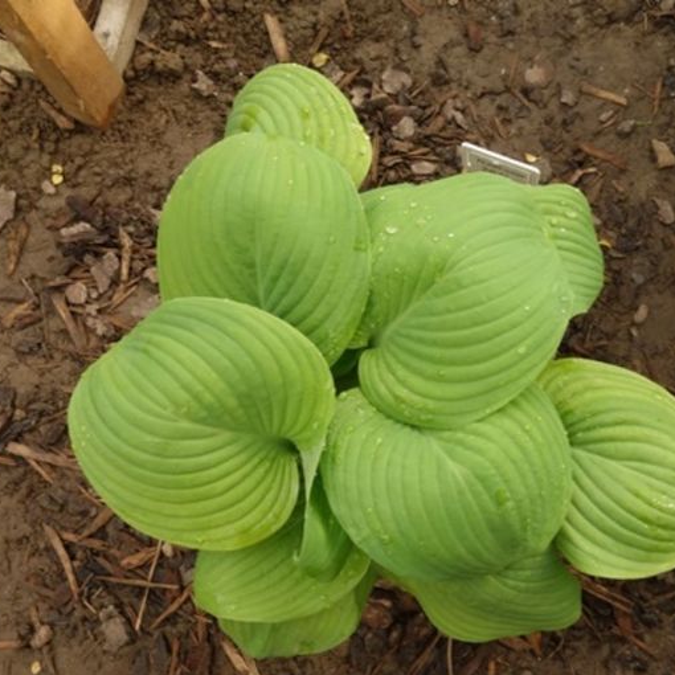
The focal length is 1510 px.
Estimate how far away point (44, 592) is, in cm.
127.9
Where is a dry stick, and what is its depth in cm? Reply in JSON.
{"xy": [147, 589], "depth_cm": 127.5}
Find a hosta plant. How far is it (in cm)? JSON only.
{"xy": [381, 393], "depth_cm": 104.4}
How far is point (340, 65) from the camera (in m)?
1.38
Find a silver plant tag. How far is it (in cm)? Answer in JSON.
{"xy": [495, 164], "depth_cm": 119.5}
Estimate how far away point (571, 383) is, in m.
1.09
